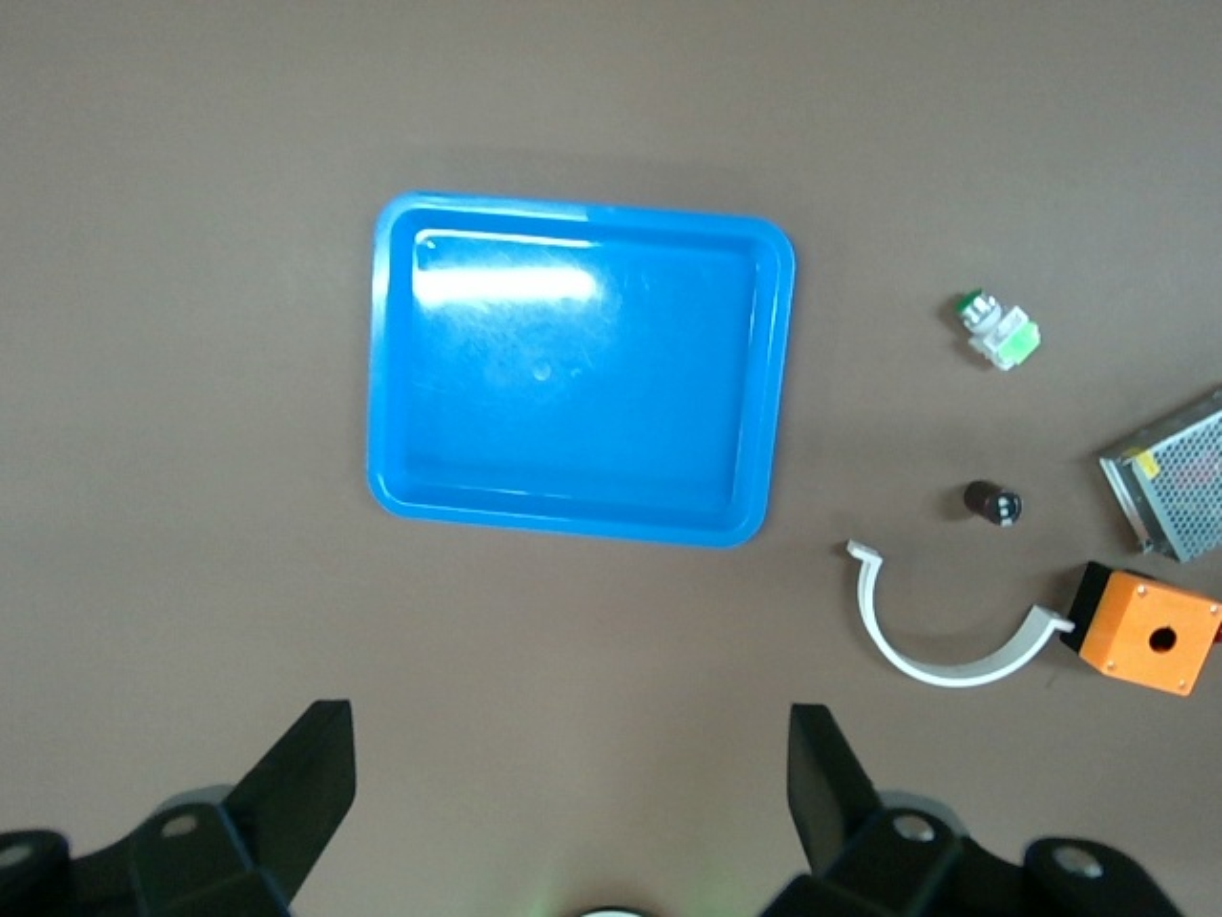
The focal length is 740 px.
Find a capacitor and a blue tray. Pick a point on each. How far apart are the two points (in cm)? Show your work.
Capacitor: at (986, 497), depth ≈ 58.7 cm
Blue tray: at (579, 358), depth ≈ 62.1 cm
Gap across the image ≈ 34.5 cm
Depth gap = 62.1 - 58.7 = 3.4 cm
Total distance = √(gap across the image² + depth gap²) = √(34.5² + 3.4²) = 34.7 cm
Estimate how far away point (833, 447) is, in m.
0.62
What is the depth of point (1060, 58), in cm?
56.6
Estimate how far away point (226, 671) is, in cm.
68.5
